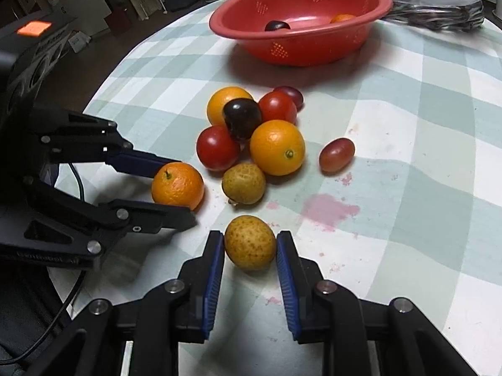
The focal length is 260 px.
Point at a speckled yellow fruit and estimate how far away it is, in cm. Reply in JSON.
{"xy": [249, 237], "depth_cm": 11.5}
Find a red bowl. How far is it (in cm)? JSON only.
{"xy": [302, 1], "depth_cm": 28.4}
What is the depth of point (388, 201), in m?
0.137
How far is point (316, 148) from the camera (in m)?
0.176
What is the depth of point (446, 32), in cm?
21.5
